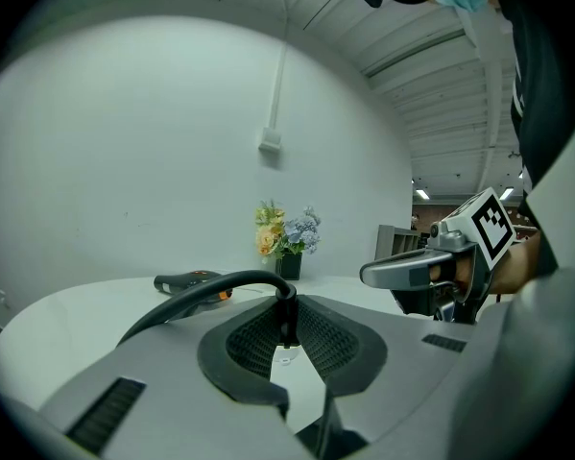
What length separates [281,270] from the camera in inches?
22.99

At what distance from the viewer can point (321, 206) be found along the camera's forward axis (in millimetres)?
795

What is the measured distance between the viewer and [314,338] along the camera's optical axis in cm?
8.6

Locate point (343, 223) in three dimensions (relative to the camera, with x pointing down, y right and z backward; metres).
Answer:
(-0.042, 0.359, -0.895)

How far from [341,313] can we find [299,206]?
26.43 inches

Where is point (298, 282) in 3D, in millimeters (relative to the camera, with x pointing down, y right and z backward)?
(223, 44, -588)

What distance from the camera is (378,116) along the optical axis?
108.8cm

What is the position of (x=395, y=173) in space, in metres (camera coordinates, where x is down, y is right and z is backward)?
(-0.601, 1.160, -1.269)

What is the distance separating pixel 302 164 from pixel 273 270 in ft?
1.842

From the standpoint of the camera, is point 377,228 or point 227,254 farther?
point 377,228

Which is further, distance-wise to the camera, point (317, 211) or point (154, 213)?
point (317, 211)

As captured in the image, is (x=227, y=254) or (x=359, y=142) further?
(x=359, y=142)

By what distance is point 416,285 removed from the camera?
0.118 metres

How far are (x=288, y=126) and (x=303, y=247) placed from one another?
2.039ft

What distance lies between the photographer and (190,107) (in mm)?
437

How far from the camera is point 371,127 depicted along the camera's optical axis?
1014 millimetres

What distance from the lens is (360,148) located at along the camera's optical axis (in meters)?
0.942

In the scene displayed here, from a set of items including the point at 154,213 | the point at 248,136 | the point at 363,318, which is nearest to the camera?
the point at 363,318

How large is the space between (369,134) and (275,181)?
100.9cm

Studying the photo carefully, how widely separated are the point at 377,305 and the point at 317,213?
530 millimetres

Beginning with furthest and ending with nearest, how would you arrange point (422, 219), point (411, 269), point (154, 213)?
point (422, 219) > point (154, 213) > point (411, 269)

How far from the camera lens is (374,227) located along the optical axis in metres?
1.101

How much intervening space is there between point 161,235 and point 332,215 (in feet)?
2.824
